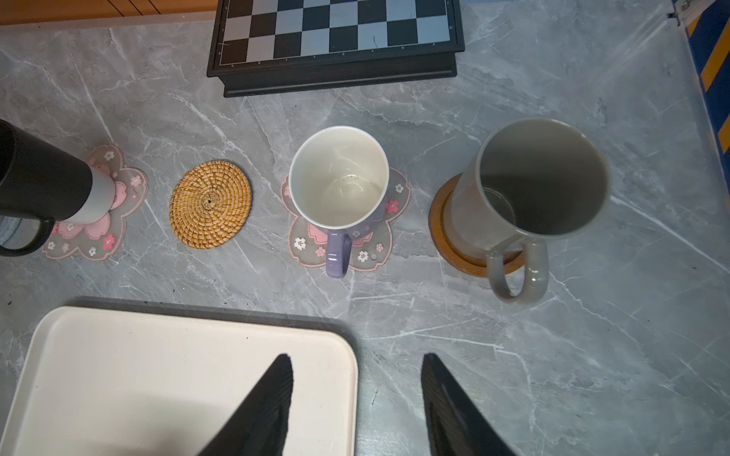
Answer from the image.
How much more distant than the grey cup at x=540, y=177 is the lavender cup at x=339, y=177? Answer: 8.3 cm.
Let me know the depth of the spot at x=407, y=200. Answer: 29.4 cm.
Compute the depth of the straw coaster at x=210, y=204 in camera coordinates. Answer: 31.9 cm.
Give me the range from the camera to the pink flower coaster at x=305, y=236. Answer: 29.8 cm.
How far away from the viewer does the wooden coaster at x=441, y=232 sit? Answer: 27.1 cm.
For this image, is the spot at x=631, y=313 less than 10 cm away from the camera? Answer: No.
how far between the tray at x=118, y=356 and the grey cup at x=540, y=177 Answer: 46.5 cm.
does the camera sit more than 20 cm from the spot at x=57, y=252 Answer: Yes.
